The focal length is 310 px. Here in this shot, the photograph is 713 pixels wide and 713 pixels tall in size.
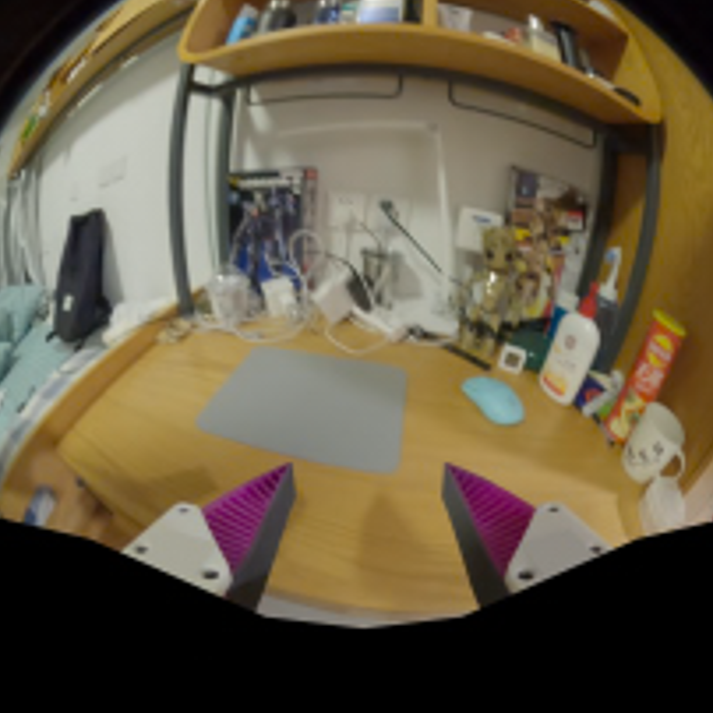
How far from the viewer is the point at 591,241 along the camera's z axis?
48.2 cm

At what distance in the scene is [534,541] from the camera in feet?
0.241

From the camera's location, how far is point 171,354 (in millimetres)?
495

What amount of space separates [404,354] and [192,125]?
2.573ft

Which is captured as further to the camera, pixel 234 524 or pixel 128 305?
pixel 128 305

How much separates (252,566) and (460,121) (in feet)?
2.358

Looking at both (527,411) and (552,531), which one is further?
(527,411)

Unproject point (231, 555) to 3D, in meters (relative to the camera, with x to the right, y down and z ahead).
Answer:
(-0.040, 0.063, 0.076)

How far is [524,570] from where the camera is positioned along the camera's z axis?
61 millimetres

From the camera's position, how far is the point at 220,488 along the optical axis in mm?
290

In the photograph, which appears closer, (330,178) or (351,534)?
(351,534)

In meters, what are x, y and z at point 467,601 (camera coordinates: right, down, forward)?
(0.097, 0.222, 0.194)

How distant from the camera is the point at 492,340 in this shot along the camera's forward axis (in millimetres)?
533

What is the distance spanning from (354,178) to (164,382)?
54.7 cm

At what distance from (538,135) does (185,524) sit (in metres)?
0.775

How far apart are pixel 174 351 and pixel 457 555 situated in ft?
1.793

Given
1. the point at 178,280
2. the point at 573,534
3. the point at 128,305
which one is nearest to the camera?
the point at 573,534

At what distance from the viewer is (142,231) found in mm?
772

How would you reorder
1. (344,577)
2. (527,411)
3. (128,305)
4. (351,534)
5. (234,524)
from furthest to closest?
(128,305)
(527,411)
(351,534)
(344,577)
(234,524)

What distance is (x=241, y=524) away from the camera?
0.316ft

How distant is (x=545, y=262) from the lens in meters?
0.526

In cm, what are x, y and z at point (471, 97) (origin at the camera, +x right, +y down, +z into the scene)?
(22.8, -52.2, 41.7)

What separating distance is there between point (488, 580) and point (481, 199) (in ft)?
2.192
